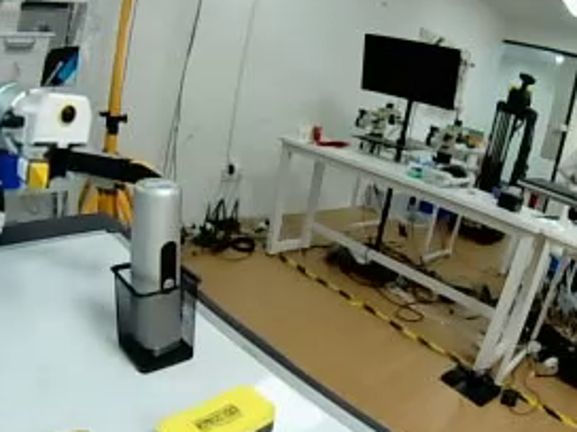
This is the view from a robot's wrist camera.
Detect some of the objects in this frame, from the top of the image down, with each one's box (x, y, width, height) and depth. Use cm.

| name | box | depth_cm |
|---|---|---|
| black monitor | [361, 34, 99, 76] | 235.6 |
| silver cylindrical device | [132, 178, 48, 114] | 40.6 |
| black mesh pen holder | [112, 263, 87, 110] | 42.5 |

